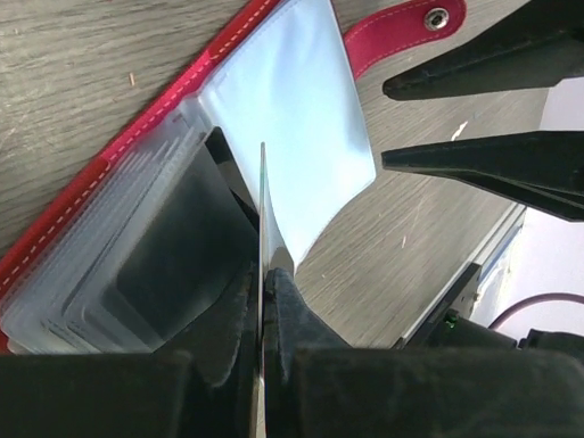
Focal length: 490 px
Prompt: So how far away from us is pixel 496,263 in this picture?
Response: approx. 0.594 meters

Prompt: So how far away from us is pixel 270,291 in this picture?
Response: approx. 0.117 meters

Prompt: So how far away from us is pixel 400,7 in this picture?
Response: approx. 0.197 meters

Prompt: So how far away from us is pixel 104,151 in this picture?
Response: approx. 0.122 meters

